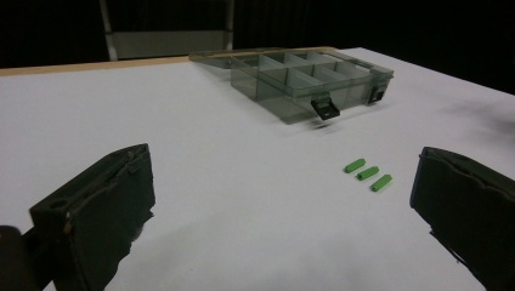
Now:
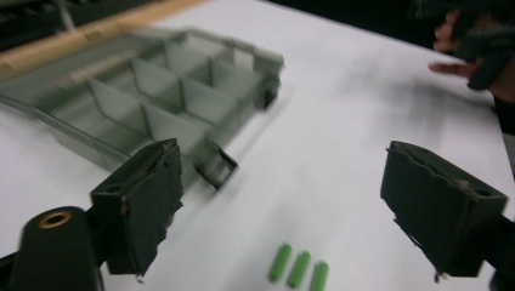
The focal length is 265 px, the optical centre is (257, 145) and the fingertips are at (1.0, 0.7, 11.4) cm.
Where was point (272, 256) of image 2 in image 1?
[350, 162]
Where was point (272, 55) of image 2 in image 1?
[385, 70]
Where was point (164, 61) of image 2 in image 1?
[305, 57]
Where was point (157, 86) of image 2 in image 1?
[298, 64]
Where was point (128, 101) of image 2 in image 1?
[279, 64]
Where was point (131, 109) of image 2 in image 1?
[280, 68]
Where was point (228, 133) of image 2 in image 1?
[339, 95]
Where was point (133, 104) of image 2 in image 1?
[282, 66]
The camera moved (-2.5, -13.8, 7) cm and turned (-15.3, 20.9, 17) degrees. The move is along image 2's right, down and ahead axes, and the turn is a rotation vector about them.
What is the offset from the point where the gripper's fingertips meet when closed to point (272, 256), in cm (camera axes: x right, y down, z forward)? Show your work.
Same point in image 1: (350, 162)
Lens distortion: small
Corrected for the turn = (350, 162) rotated by (15.3, -20.9, -17) degrees = (242, 78)
Disparity in y = 78 - 256 = -178 px
Pixels from centre = 78 - 145 = -67 px
Depth = (focal length · move down - pixels from centre · move ahead) / disparity = (265 · (-13.8) - (-67) · 7) / (-178) = (-3657 - (-469)) / (-178) = -3188 / (-178) = 17.9 cm
Right of the camera = (x - centre x) · depth / focal length = (272 - 257) · 17.9 / 265 = 1.0 cm
Down from the camera = (y - centre y) · depth / focal length = (256 - 145) · 17.9 / 265 = 7.5 cm
Offset = (right, down, depth) - fingertips = (1.0, 7.5, 17.9) - (1.0, 0.7, 11.4) = (0.0, 6.8, 6.5) cm
If I closed now, would that point be between the fingertips? no
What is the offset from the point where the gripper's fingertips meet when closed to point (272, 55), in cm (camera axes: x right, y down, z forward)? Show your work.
Same point in image 1: (385, 70)
Lens distortion: small
Corrected for the turn = (385, 70) rotated by (15.3, -20.9, -17) degrees = (251, -26)
Disparity in y = -26 - 55 = -81 px
Pixels from centre = -26 - 145 = -171 px
Depth = (focal length · move down - pixels from centre · move ahead) / disparity = (265 · (-13.8) - (-171) · 7) / (-81) = (-3657 - (-1197)) / (-81) = -2460 / (-81) = 30.4 cm
Right of the camera ≈ 1.7 cm
Down from the camera ≈ -10.5 cm
Offset = (right, down, depth) - fingertips = (1.7, -10.5, 30.4) - (1.0, 0.7, 11.4) = (0.7, -11.2, 19.0) cm
If I closed now, would that point be between the fingertips? no
